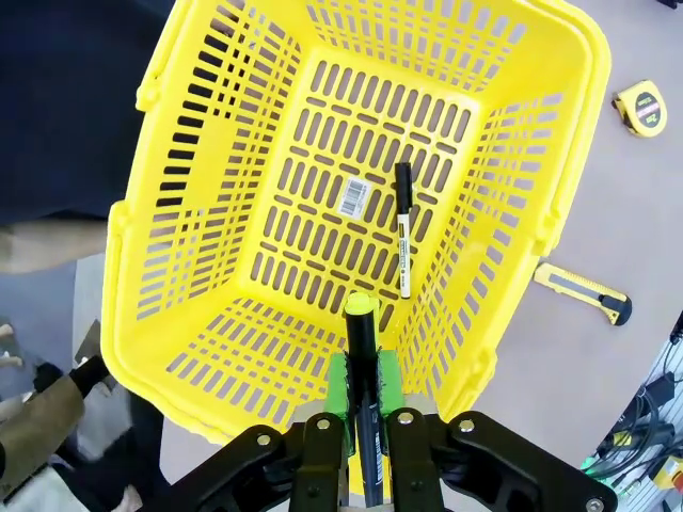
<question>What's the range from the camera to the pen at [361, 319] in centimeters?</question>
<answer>13.0</answer>
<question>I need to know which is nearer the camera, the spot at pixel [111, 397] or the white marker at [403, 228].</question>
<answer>white marker at [403, 228]</answer>
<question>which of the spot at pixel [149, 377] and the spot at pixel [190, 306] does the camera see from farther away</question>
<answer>spot at pixel [190, 306]</answer>
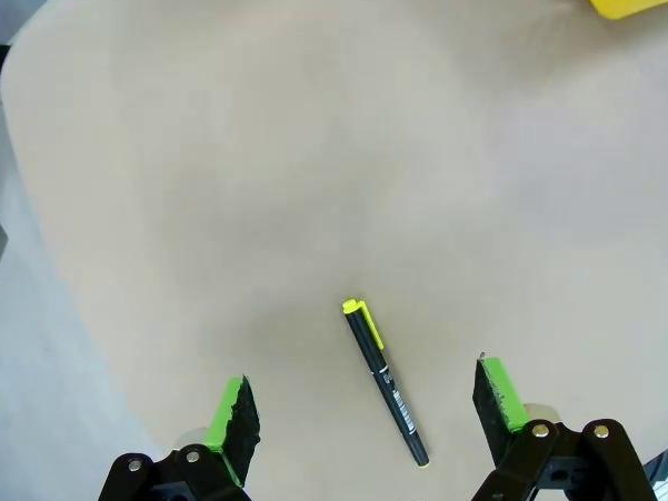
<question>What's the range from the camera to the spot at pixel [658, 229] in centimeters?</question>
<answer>21.1</answer>
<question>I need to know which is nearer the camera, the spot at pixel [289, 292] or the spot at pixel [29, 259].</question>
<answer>spot at pixel [289, 292]</answer>
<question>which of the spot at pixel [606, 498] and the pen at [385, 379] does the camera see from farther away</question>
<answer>pen at [385, 379]</answer>
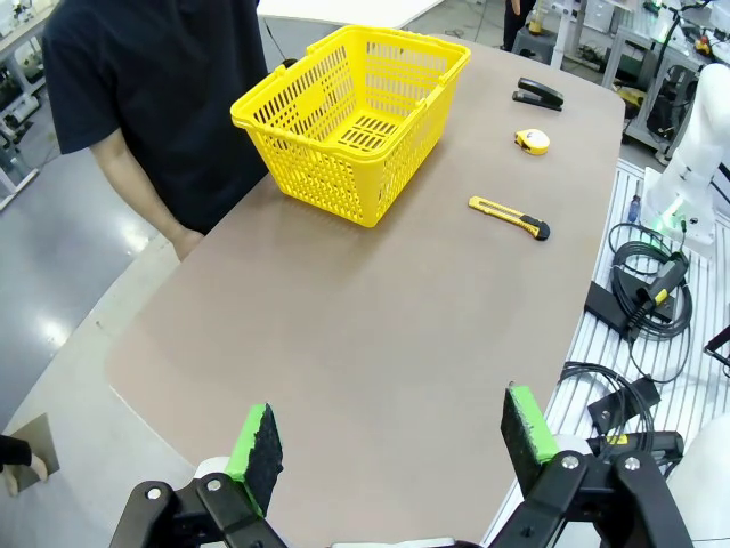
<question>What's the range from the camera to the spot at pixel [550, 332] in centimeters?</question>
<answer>54.4</answer>
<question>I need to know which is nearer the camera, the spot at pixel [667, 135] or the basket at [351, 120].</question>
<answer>basket at [351, 120]</answer>
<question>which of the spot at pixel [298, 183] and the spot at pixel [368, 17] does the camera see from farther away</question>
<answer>spot at pixel [368, 17]</answer>
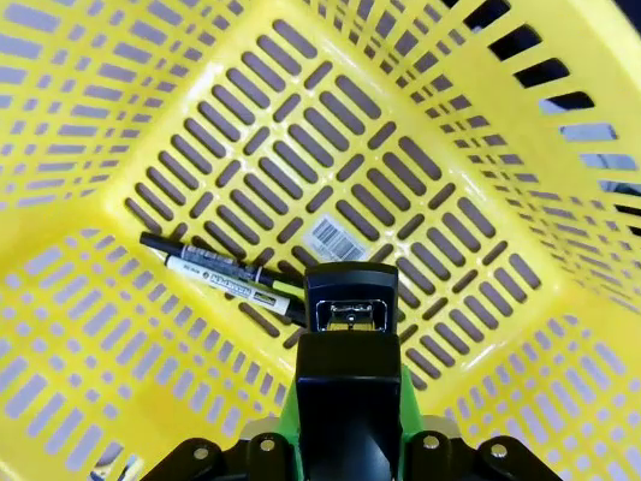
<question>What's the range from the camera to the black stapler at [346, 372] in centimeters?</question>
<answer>10.1</answer>
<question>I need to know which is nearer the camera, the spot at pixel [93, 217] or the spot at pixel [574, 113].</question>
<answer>spot at pixel [574, 113]</answer>
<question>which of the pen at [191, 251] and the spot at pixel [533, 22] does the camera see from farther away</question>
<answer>pen at [191, 251]</answer>
